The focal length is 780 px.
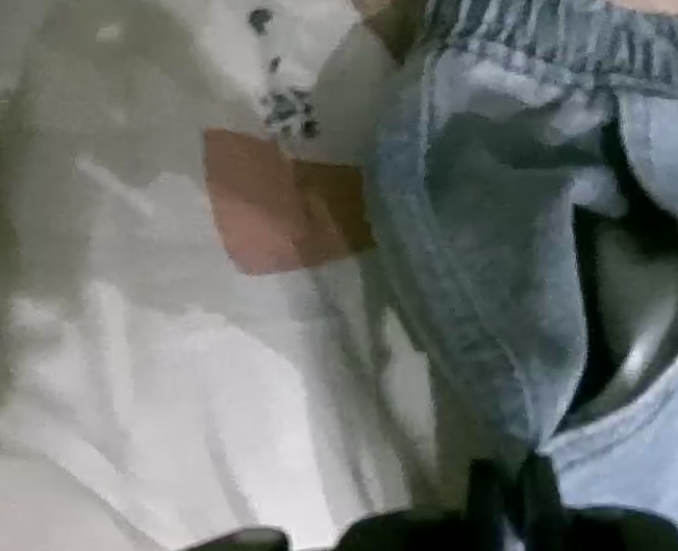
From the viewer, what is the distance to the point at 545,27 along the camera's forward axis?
0.661 ft

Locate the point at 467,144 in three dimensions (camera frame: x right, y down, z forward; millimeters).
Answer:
(31, -32, 187)

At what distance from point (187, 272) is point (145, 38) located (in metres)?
0.060

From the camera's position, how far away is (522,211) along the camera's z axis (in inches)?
6.85

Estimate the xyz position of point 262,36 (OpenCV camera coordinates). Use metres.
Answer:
(-0.022, -0.064, 0.202)

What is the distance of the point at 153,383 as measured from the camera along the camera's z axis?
0.184m

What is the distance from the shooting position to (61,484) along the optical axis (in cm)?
17.5

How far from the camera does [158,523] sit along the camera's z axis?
0.182 m

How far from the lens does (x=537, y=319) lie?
159mm

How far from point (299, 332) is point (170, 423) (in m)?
0.041

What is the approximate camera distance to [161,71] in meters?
0.190

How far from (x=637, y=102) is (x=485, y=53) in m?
0.045

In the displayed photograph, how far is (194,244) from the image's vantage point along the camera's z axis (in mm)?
191

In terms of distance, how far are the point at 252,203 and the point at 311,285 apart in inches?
1.03

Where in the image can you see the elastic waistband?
[676, 40]

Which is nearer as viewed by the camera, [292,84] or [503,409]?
[503,409]

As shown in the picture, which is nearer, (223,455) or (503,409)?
(503,409)
